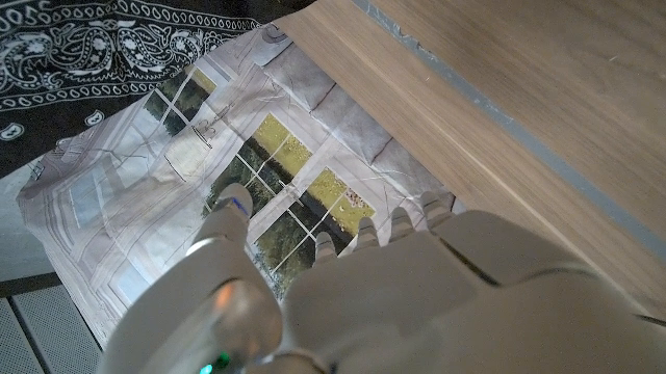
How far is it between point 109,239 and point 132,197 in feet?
0.340

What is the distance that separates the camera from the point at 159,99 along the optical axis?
2.218ft

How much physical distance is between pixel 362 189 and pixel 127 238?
0.572 m

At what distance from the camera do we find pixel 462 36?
0.651 ft

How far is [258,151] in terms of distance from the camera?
1.858ft

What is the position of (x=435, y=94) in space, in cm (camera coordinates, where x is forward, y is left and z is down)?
(28.5, -13.2, -11.2)

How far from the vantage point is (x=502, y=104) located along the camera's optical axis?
218 millimetres

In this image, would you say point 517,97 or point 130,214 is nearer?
point 517,97

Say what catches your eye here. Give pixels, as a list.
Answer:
- bandana [104,52]

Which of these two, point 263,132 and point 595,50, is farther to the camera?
point 263,132

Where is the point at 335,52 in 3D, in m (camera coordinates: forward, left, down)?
(0.424, -0.013, -0.237)

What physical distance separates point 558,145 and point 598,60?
83mm

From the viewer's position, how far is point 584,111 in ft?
0.545

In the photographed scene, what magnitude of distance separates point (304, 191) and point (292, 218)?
0.062m

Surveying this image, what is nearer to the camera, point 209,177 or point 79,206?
point 209,177

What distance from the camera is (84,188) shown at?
0.660 meters

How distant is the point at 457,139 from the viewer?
32.2 cm

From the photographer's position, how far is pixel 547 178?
0.241 m
